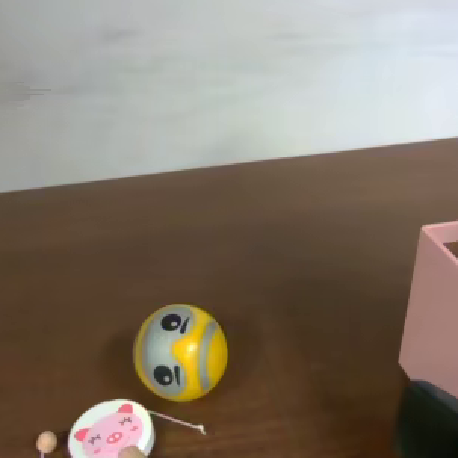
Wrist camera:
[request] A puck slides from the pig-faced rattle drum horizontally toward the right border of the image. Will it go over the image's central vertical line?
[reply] yes
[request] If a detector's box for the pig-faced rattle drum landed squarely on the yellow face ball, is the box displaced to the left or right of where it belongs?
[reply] right
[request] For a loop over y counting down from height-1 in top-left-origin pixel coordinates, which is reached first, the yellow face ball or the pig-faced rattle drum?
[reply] the pig-faced rattle drum
